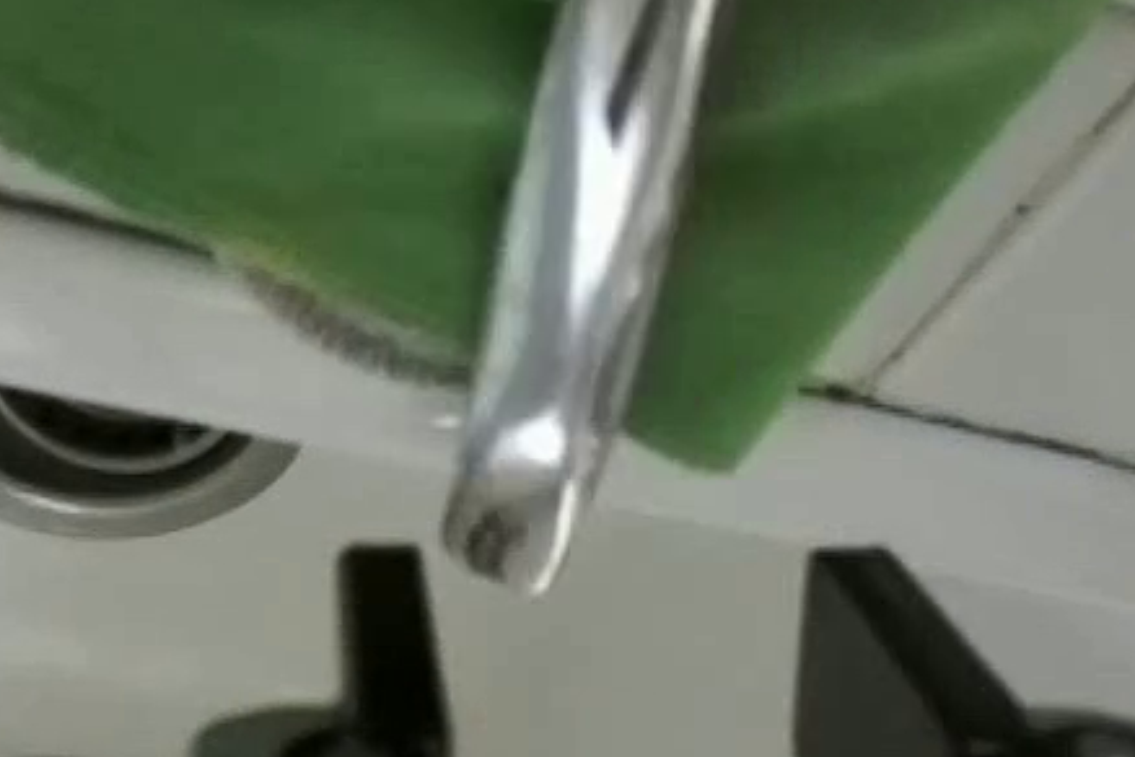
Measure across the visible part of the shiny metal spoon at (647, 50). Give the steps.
True span ≈ 1.3 cm
Edges: (556, 28), (707, 66)
Span in the image = √((707 - 556)² + (66 - 28)²) = 156 px
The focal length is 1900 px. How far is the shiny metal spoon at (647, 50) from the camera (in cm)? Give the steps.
Depth = focal length × true span / span in the image = 1900 × 1.3 / 156 = 15.8 cm
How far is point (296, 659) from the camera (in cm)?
60.2
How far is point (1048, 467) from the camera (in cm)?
23.9
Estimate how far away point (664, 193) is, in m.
0.17
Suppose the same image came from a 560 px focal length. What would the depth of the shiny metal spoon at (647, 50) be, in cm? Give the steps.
Depth = focal length × true span / span in the image = 560 × 1.3 / 156 = 4.7 cm
